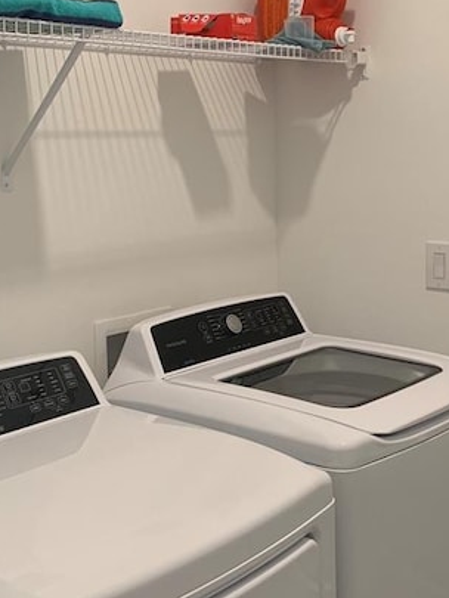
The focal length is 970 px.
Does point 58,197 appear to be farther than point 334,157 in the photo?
No

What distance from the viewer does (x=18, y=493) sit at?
1.55 metres

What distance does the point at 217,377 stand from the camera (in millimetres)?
2146

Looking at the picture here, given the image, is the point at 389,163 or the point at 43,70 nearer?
the point at 43,70

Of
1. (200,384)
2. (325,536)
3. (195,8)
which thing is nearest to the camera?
(325,536)

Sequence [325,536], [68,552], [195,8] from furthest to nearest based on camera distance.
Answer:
1. [195,8]
2. [325,536]
3. [68,552]

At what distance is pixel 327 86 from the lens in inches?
102

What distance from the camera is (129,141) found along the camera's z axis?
7.57 ft

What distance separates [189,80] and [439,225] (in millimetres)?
730

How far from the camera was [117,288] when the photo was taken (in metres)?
2.31

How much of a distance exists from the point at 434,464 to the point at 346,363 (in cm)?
44

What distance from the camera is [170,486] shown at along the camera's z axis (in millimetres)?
1572

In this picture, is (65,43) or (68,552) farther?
(65,43)

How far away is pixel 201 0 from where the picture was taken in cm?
245

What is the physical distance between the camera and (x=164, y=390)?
2.06m

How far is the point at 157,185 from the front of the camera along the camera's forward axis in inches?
94.0

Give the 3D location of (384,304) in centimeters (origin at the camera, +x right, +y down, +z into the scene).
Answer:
(42, 2, 256)

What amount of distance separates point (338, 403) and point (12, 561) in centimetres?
85

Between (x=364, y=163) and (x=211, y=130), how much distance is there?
41 cm

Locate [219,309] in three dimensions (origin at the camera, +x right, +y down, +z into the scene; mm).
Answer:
(-12, 25, 2367)

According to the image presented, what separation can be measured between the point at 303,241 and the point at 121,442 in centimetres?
109

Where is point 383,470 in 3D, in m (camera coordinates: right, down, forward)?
(0.29, 0.31, 1.77)

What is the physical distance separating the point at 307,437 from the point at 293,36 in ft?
3.58
